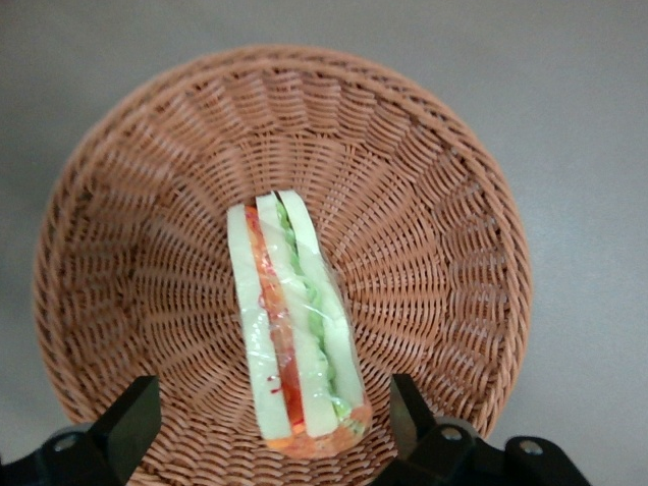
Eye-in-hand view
Under 12 centimetres from the camera, the spot at column 570, row 182? Yes or no?
No.

Is the spot at column 111, row 299 more than 20 centimetres from where the picture was taken? Yes or no?
Yes.

Assess if the spot at column 96, row 334 is at a larger distance from the camera than the spot at column 552, row 370. Yes or no?
No.

What's the depth of the spot at column 627, row 289 in this frame (cm)?
Approx. 28 centimetres.

depth from camera for the spot at column 153, row 243
(in cm)
Approx. 27 centimetres.

Find the real distance, not the image one, between the spot at column 153, row 243 and the spot at column 552, row 370. (in cm)
Approx. 30 centimetres.

The spot at column 126, row 348 — depth (cm)?
Approx. 27 centimetres.

